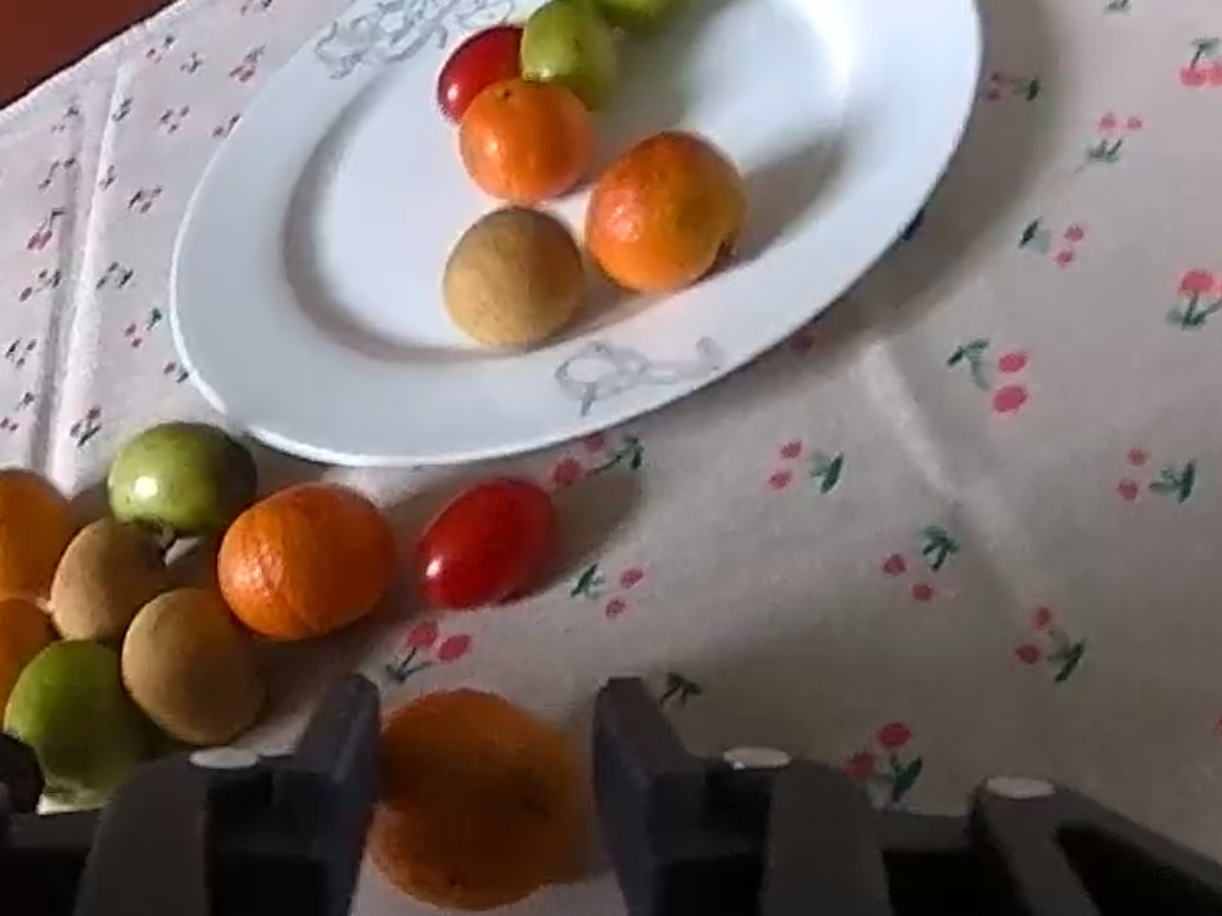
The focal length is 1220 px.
To centre the orange at (305, 563) in a zoomed-in view, which direction should the image itself be dragged, left or right?
right
Is it false that the white plate at (822, 46) sits left of the photo's centre?
yes
